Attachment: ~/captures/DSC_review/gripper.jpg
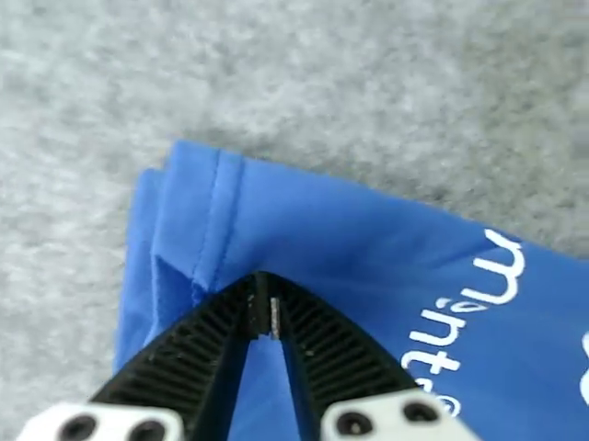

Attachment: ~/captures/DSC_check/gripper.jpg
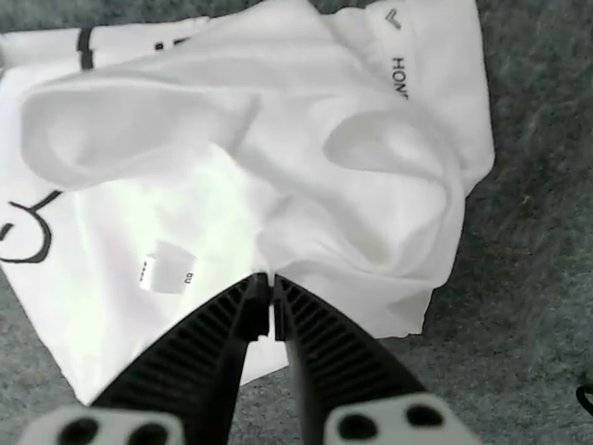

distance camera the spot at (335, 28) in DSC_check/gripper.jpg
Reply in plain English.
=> 12.6 cm or so.
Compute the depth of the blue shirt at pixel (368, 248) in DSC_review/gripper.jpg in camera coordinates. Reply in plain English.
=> 11.3 cm from the camera.
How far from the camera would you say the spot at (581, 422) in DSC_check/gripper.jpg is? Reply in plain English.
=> Close to 22.6 cm.
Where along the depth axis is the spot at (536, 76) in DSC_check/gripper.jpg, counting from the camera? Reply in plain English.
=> 13.9 cm or so.
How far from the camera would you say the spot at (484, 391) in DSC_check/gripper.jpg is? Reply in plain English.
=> Approximately 21.5 cm.
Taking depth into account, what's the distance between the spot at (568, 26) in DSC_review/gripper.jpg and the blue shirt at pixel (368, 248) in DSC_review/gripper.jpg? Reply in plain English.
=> 7.0 cm or so.
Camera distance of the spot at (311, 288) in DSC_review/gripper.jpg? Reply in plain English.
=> Roughly 12.0 cm from the viewpoint.
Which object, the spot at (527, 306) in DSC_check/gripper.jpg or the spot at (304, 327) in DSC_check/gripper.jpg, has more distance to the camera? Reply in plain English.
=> The spot at (527, 306) in DSC_check/gripper.jpg lies farther out.
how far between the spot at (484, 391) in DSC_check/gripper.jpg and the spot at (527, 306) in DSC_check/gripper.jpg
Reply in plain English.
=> Best guess: 5.7 cm.
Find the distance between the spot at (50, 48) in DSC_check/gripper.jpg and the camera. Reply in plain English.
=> Somewhere near 13.5 cm.
